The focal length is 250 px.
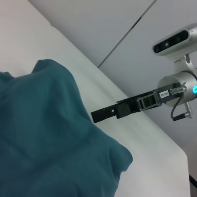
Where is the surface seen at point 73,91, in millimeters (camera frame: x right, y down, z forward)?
(-34, -10, 331)

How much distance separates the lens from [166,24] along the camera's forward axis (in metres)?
0.770

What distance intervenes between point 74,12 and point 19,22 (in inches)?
10.38

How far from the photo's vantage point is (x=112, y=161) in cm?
31.4

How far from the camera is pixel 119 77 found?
0.839 metres

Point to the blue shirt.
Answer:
[24, 135]

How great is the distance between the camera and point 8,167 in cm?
23.8

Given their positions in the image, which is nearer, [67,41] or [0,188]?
[0,188]

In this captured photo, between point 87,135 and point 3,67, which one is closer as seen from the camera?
point 87,135

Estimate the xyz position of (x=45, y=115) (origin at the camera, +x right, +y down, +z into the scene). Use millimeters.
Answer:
(-63, 20, 293)

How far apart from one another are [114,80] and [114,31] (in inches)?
6.26

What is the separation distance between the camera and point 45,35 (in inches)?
27.00

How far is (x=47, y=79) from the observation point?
12.46 inches

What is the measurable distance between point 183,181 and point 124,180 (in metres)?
0.244

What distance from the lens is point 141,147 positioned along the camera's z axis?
563mm

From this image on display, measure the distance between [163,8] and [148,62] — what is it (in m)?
0.163

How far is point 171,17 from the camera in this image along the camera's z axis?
2.500 feet

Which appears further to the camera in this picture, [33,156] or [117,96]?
[117,96]
